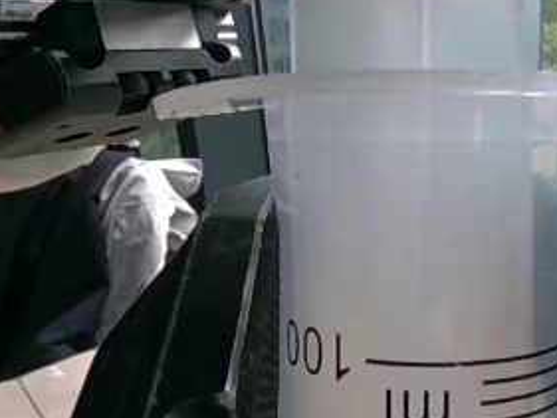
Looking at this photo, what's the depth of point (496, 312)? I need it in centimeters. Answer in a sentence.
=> I'd say 8 cm.
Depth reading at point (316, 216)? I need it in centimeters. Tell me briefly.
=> About 8 cm.
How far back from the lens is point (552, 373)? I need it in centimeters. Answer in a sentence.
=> I'd say 8 cm.
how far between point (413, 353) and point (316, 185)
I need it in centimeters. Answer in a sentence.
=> I'd say 2 cm.
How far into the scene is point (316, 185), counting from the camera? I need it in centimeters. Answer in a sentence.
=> Its depth is about 8 cm.
